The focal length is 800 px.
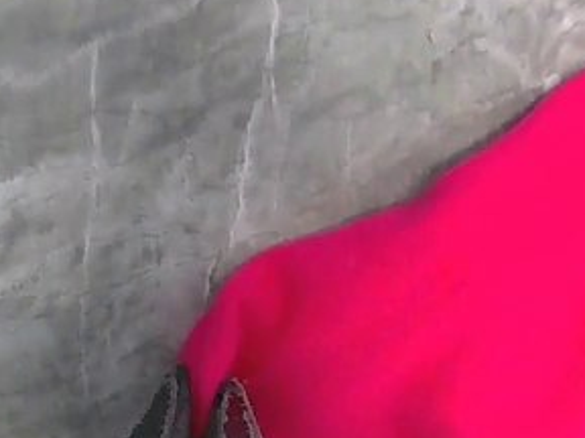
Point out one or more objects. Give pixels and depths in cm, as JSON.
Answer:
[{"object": "cloth", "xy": [567, 317], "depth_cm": 17.9}]

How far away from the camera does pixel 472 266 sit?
6.67 inches

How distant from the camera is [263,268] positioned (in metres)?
0.15

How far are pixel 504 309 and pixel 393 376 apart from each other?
30 millimetres

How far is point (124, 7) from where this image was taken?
0.13 metres

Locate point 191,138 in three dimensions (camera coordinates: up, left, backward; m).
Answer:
(0.014, 0.018, -0.144)

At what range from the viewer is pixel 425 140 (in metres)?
0.17

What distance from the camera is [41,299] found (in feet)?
0.45

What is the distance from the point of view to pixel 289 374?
15.8cm

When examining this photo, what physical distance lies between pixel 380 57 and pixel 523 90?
1.46 inches

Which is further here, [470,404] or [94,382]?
[470,404]

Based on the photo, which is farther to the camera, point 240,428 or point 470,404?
point 470,404

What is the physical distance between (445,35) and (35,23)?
8.0 centimetres

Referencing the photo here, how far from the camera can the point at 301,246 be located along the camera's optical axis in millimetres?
158

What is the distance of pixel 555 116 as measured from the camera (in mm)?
175

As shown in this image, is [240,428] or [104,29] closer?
[240,428]

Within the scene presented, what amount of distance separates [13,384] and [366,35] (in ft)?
0.30

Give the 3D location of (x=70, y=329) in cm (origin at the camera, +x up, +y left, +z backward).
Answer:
(-2.0, 4.0, -14.1)
